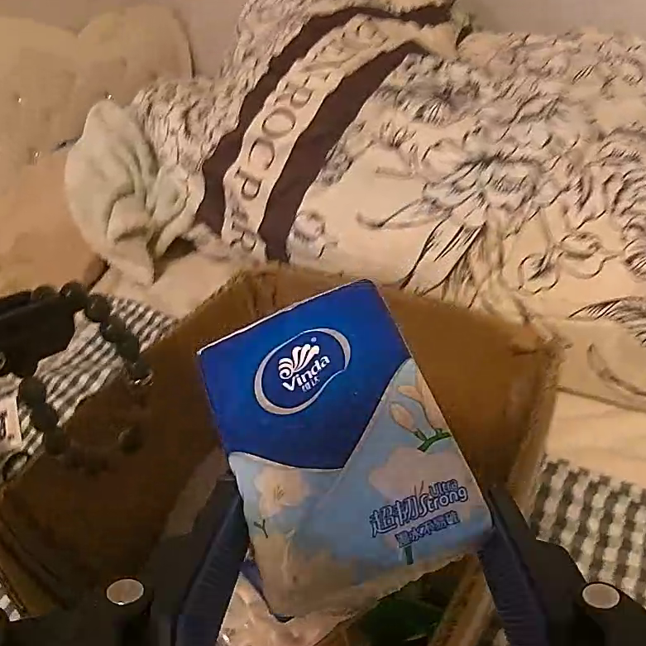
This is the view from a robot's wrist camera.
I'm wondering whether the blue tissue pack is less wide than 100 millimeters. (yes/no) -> Yes
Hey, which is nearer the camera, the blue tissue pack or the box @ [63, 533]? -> The blue tissue pack
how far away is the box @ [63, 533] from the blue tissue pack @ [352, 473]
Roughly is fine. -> 243 millimeters
